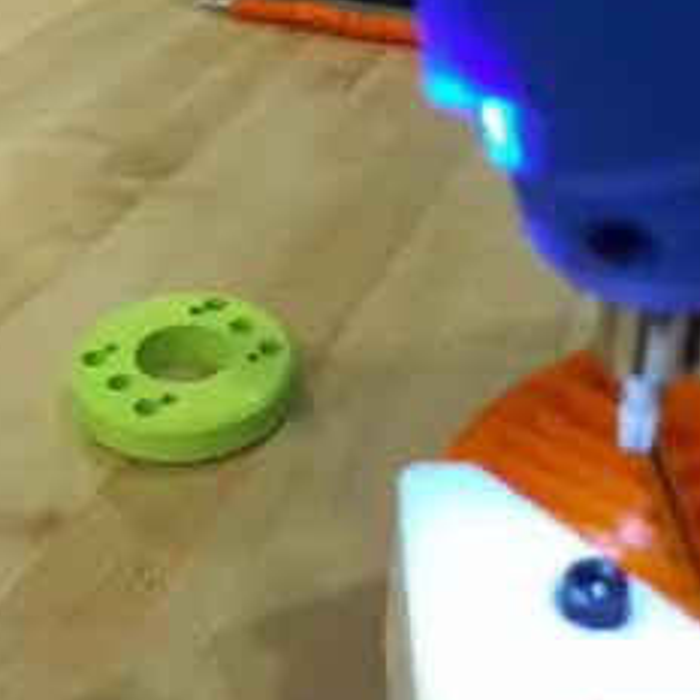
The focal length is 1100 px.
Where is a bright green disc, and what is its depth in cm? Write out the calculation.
Location: (185, 360)
Endpoints: (67, 377), (294, 377)
Size in the image = 294 - 67 = 227 px
True size ≈ 8.7 cm
Distance = focal length * true size / size in the image = 1100 * 8.7 / 227 = 42.2 cm
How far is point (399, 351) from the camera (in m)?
0.47
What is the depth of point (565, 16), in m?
0.09
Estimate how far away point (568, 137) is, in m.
0.10
